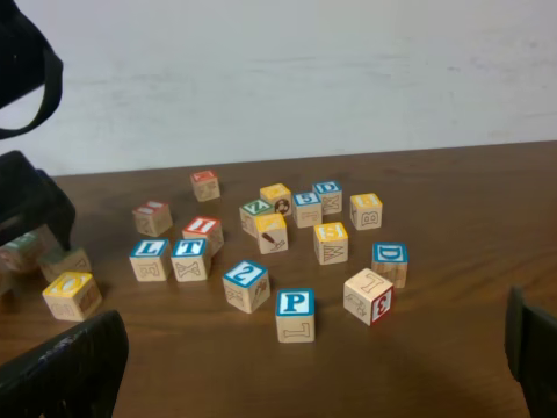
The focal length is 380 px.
**Question:** In which direction, left or right, would the yellow-faced cube at x=73, y=297 travel across the frame if it were brought toward the middle?
**Answer:** right

**Question:** Sweeping across the picture rightward, which of the yellow-faced cube at x=73, y=297 or the red-faced cube at x=204, y=228 gets touched last?
**Answer:** the red-faced cube

